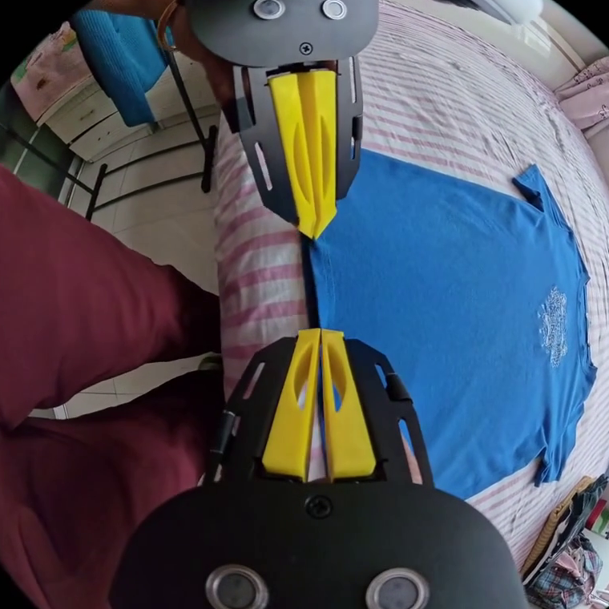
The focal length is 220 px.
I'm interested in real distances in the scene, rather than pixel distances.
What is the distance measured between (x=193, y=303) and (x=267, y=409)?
0.305 metres

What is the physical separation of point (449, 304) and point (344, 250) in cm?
12.2

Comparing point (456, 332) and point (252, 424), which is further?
point (456, 332)

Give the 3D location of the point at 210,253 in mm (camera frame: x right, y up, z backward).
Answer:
(-330, 184, -753)

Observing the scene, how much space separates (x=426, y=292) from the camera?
7.95 inches

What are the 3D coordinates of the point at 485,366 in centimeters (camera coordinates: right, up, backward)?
(20.7, -6.5, -19.7)

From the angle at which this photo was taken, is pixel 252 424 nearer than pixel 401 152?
Yes

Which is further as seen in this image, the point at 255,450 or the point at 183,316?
the point at 183,316

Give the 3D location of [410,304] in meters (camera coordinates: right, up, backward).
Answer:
(0.100, 0.002, -0.198)

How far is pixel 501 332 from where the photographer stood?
0.670 ft

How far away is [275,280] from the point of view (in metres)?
0.197

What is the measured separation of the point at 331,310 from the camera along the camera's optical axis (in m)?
0.190

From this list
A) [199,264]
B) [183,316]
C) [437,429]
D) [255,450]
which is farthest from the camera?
[199,264]

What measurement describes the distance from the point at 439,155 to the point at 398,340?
267 millimetres

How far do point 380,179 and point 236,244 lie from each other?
6.54 inches

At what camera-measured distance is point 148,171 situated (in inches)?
29.94

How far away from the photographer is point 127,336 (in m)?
0.209

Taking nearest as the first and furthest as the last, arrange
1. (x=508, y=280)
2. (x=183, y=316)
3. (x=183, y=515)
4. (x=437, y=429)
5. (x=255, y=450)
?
(x=183, y=515) < (x=255, y=450) < (x=437, y=429) < (x=508, y=280) < (x=183, y=316)

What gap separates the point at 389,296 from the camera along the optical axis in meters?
0.197

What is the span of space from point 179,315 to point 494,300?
411mm

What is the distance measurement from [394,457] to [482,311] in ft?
0.772

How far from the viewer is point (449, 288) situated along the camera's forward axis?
0.205 metres

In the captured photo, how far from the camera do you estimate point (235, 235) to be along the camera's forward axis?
218 mm
